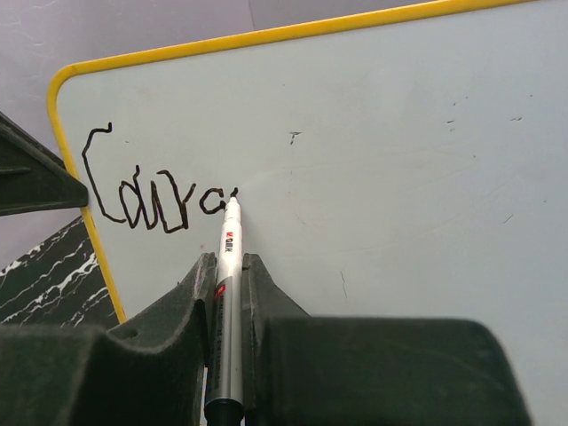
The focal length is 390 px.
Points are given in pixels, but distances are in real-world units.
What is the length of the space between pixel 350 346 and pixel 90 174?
0.741 feet

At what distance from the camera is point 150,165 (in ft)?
0.700

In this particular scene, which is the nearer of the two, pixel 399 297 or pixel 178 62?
pixel 178 62

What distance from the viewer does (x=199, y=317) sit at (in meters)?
0.082

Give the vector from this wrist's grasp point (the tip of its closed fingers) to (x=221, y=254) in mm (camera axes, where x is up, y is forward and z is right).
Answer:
(2, 7, -4)

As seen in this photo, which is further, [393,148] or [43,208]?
[43,208]

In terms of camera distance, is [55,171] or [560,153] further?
[55,171]

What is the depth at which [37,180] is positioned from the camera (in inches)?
8.16

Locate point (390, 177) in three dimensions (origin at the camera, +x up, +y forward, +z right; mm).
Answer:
(18, 199, 53)

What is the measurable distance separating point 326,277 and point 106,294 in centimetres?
31.3

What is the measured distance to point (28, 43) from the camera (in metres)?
0.446

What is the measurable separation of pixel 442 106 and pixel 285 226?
9.8 centimetres

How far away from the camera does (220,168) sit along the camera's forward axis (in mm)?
209

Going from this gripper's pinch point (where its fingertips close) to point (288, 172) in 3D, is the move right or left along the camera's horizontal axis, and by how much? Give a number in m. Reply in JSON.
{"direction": "right", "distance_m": 0.023}

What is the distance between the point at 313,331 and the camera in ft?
0.111

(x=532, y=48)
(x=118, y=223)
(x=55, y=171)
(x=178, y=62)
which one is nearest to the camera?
(x=532, y=48)

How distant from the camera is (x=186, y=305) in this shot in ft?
0.289

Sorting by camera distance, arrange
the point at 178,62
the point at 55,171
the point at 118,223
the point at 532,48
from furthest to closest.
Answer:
the point at 118,223 → the point at 55,171 → the point at 178,62 → the point at 532,48

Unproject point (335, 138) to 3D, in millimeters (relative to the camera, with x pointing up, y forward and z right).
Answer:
(37, 194, 25)

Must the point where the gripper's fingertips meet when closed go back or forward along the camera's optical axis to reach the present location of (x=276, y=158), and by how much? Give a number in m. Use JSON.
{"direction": "forward", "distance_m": 0.055}

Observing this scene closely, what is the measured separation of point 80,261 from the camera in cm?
47.3

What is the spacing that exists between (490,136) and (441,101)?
0.028 meters

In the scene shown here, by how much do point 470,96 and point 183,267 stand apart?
181 mm

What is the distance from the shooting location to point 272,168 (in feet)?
0.674

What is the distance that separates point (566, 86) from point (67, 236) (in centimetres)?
54.5

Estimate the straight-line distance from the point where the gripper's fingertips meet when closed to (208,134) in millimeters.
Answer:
84

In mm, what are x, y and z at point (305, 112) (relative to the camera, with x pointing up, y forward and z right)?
(49, 191, 10)
